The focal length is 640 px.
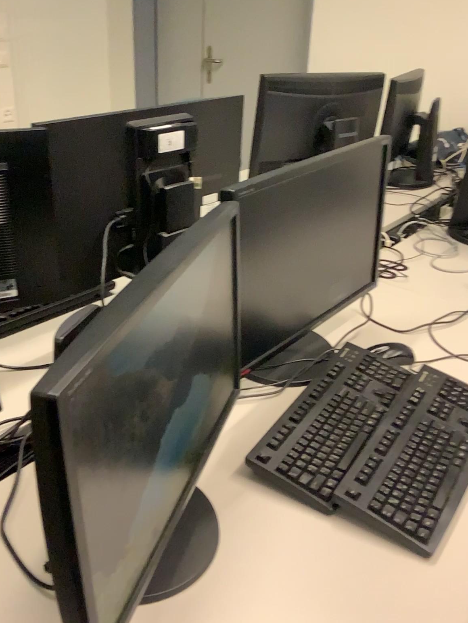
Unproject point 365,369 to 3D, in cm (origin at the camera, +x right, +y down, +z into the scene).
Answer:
(27, 12, 133)

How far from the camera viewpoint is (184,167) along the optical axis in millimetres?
1452

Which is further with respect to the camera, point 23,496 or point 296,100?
point 296,100

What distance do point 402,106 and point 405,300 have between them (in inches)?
44.8

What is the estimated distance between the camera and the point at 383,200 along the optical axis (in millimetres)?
2527

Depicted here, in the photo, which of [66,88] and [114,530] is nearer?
[114,530]

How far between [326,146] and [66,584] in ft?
6.45

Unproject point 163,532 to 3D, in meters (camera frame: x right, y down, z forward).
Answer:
(-0.09, 0.29, 0.85)

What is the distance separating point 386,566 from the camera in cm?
94

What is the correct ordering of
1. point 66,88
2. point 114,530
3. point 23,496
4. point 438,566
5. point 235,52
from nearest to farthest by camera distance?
point 114,530 < point 438,566 < point 23,496 < point 235,52 < point 66,88

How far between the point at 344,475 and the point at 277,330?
32 centimetres

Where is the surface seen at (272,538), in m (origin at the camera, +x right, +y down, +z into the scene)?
(0.06, 0.34, 0.97)

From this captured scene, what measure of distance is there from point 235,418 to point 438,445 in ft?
1.18

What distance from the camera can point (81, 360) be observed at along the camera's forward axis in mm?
579

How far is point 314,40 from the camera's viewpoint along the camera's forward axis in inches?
134

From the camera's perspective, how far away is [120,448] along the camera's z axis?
70cm

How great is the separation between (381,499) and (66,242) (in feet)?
2.57

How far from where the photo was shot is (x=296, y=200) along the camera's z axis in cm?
120

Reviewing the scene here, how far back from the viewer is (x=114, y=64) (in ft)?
14.5

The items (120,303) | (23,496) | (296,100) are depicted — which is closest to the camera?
(120,303)

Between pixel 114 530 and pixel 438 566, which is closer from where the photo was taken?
pixel 114 530

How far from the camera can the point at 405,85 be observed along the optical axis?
246 cm

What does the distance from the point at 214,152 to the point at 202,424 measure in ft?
2.58
